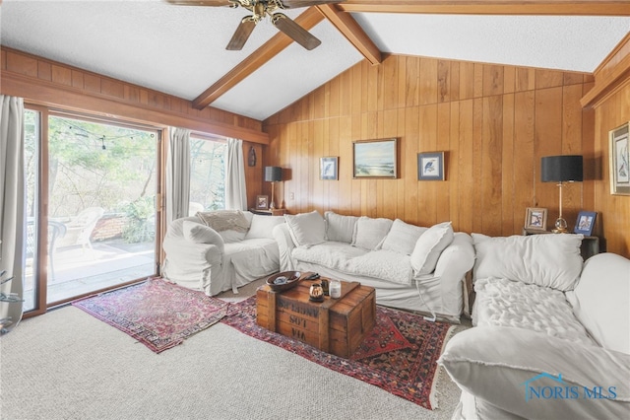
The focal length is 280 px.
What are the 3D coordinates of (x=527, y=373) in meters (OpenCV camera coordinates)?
(0.64, 0.49, 0.86)

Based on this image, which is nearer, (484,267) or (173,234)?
(484,267)

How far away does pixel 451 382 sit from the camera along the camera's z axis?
1.88 metres

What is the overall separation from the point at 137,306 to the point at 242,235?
1.76 m

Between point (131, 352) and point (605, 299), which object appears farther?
point (131, 352)

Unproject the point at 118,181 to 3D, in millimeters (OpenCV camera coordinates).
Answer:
(-2559, -366, 3688)

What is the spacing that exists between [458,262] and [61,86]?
4.34 meters

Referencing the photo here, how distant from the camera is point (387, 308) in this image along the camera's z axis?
3049mm

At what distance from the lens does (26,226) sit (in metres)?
2.80

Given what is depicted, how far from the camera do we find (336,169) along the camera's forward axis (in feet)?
15.1

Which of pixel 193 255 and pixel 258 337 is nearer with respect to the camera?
pixel 258 337

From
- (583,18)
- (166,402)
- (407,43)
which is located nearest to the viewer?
(166,402)

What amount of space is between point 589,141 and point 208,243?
4318 millimetres

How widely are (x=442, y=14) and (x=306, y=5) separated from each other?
4.51 ft

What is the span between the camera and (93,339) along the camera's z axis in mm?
2398

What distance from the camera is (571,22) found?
2248 millimetres

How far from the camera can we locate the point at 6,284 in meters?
2.69

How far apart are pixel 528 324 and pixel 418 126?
110 inches

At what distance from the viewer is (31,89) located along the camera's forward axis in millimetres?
2713

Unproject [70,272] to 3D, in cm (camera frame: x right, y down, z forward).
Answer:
(-306, 78, 354)

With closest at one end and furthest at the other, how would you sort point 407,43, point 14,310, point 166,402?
1. point 166,402
2. point 14,310
3. point 407,43

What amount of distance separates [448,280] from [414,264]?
1.14ft

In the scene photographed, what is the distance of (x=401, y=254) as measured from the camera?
341cm
